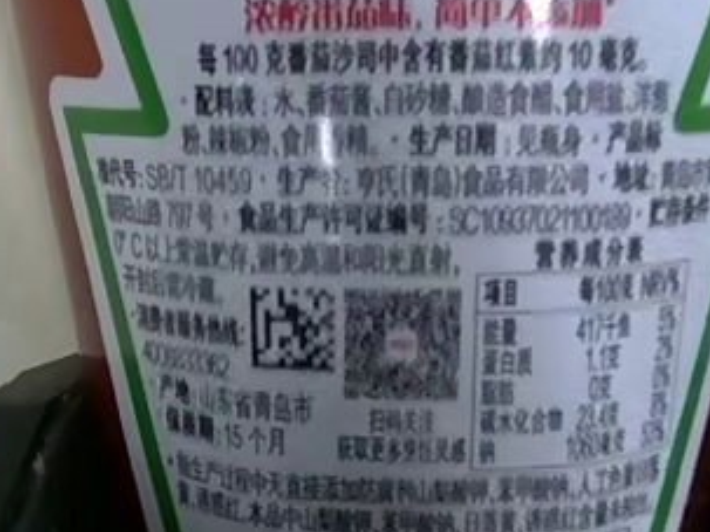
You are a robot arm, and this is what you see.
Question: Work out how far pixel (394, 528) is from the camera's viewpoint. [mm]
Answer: 65 mm, roughly.

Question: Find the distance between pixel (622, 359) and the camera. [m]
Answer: Somewhere near 0.065 m.

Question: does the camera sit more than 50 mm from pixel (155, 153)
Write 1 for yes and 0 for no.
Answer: 1

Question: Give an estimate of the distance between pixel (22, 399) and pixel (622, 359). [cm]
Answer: 4.7 cm

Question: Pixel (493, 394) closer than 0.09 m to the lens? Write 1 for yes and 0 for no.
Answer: 1

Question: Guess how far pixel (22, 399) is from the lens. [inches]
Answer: Depth: 2.9 in.

